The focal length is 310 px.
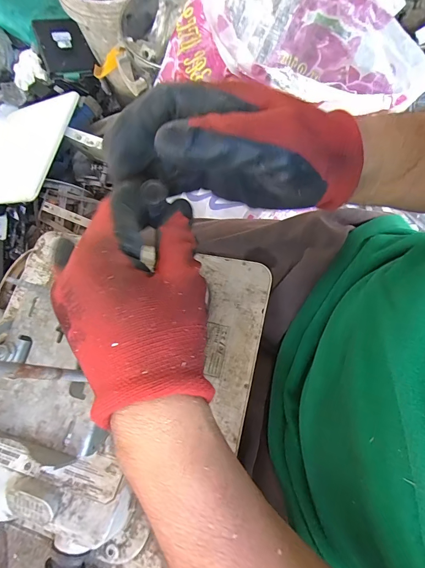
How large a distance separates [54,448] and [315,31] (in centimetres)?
62.1

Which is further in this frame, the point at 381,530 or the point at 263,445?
the point at 263,445

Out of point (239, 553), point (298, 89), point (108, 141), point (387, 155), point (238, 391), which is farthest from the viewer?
point (298, 89)

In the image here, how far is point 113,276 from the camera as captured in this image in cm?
15.4

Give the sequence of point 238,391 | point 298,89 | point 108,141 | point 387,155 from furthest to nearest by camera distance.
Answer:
point 298,89 > point 238,391 > point 387,155 > point 108,141

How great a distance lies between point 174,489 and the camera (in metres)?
0.145

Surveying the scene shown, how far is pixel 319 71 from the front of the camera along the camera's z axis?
1.685 ft

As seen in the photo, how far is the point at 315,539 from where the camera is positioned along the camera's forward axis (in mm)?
273

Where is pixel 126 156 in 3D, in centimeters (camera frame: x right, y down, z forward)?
(-5.5, -8.1, 19.9)

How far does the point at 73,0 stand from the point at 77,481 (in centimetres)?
92.1

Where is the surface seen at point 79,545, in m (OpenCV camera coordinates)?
(-0.106, 0.208, 0.250)

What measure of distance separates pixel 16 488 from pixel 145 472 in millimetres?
189

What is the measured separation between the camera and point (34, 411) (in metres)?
0.245

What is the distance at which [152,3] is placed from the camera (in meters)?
0.671

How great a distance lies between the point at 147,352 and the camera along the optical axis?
15.3 centimetres

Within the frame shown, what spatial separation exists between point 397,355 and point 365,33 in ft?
1.607

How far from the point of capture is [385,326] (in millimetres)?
228

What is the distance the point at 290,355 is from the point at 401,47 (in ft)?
1.581

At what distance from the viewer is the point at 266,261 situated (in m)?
0.358

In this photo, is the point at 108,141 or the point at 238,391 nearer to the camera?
the point at 108,141

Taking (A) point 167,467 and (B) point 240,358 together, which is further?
(B) point 240,358

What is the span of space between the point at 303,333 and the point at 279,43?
449 mm

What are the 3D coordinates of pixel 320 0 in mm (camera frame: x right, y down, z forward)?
(151, -396, 440)
